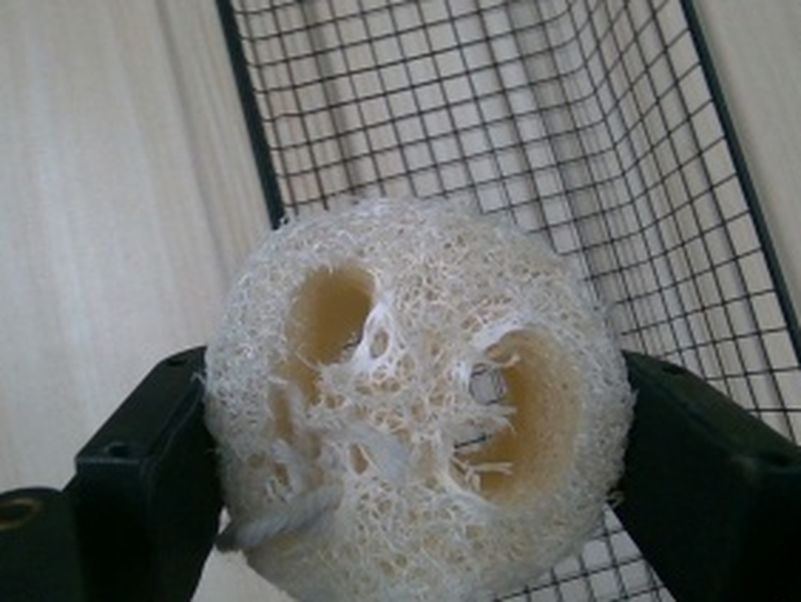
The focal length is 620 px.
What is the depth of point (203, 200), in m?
0.269
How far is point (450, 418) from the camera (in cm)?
7.2
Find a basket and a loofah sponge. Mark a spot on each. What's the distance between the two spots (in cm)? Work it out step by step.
Basket: pixel (532, 106), depth ≈ 27.3 cm
Loofah sponge: pixel (418, 404), depth ≈ 7.2 cm
Difference across the image ≈ 13.2 cm
Depth difference = 27.3 − 7.2 = 20.1 cm
Straight-line distance = √(difference across the image² + depth difference²) = √(13.2² + 20.1²) = 24.0 cm
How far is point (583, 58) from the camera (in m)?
0.274
